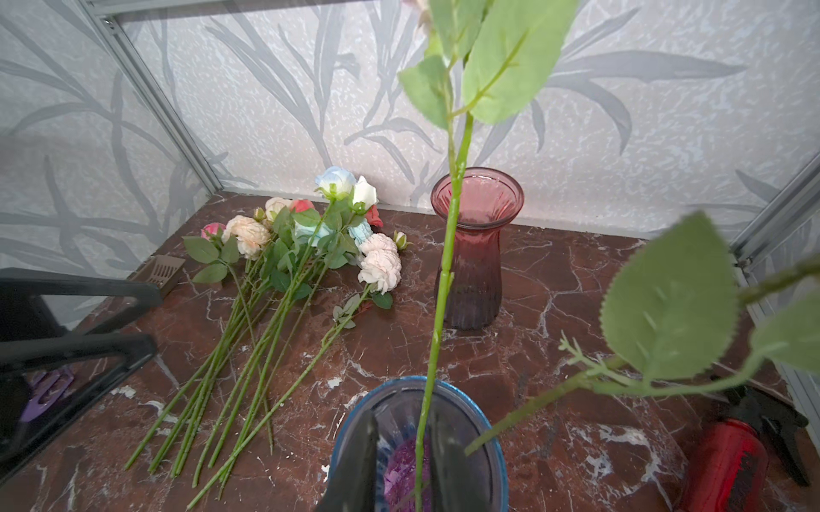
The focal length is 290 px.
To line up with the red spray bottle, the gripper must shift right.
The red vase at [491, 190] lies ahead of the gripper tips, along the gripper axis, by 28.0 centimeters.
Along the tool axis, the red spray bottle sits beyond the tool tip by 10.7 centimeters.
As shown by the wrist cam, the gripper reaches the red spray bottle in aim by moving down.
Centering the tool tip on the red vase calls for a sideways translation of 11.4 centimeters right.
